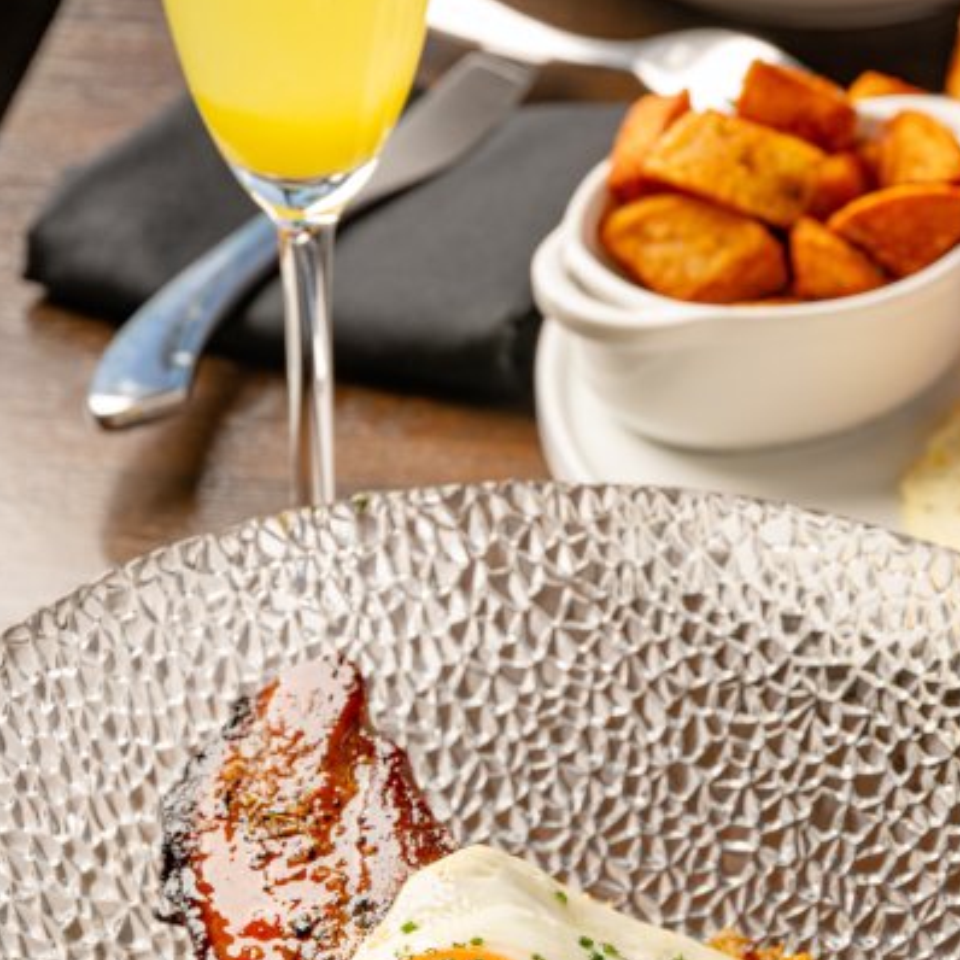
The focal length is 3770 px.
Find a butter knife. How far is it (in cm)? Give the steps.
Pixel: (252, 247)
Endpoints: (88, 406), (531, 63)
Size in the image = √((531 - 88)² + (406 - 63)²) = 560 px
Physical size ≈ 14.5 cm
Distance from the camera = focal length × physical size / size in the image = 3770 × 14.5 / 560 = 97.6 cm
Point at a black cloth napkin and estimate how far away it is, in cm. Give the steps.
Pixel: (384, 254)
Endpoints: (32, 235), (529, 259)
Size in the image = √((529 - 32)² + (259 - 235)²) = 498 px
Physical size ≈ 13.1 cm
Distance from the camera = focal length × physical size / size in the image = 3770 × 13.1 / 498 = 99.2 cm
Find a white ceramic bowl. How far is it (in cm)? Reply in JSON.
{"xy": [770, 341], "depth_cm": 90.9}
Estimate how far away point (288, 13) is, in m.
0.813
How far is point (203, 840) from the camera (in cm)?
71.5
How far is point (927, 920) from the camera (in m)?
0.765
